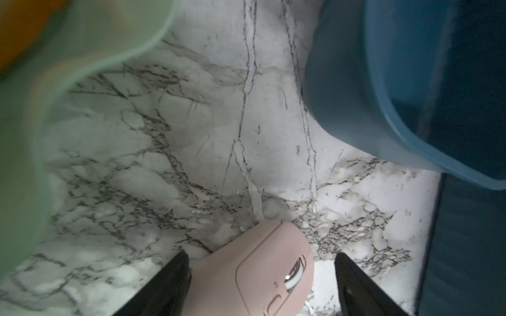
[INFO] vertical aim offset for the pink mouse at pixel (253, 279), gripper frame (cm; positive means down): 0.6
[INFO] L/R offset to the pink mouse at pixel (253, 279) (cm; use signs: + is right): -0.2
